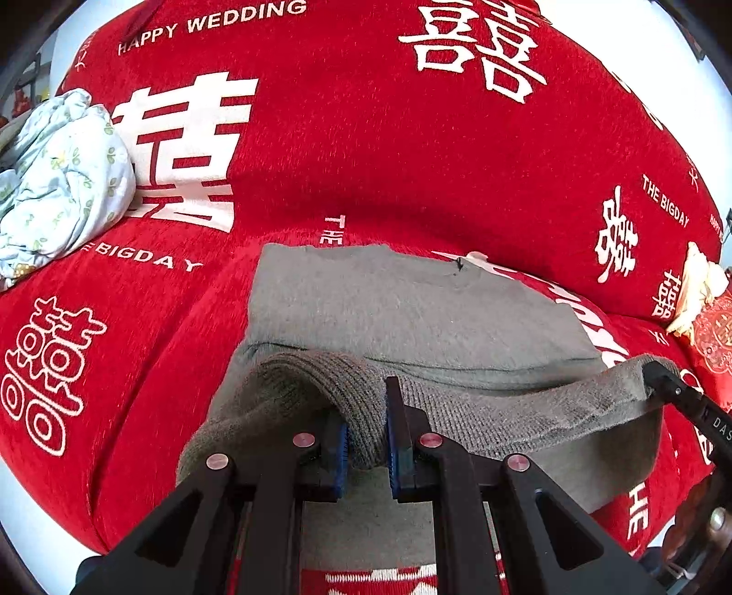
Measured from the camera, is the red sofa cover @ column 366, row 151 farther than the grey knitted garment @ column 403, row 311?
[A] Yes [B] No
A

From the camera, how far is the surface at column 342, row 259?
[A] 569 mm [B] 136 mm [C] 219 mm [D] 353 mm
D

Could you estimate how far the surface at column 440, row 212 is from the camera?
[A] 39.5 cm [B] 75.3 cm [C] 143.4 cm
A

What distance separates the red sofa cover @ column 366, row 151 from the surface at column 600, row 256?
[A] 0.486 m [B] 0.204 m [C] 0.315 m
A

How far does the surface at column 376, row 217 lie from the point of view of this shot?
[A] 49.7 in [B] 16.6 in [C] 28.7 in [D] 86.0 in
B

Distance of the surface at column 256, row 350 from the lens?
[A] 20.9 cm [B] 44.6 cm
A

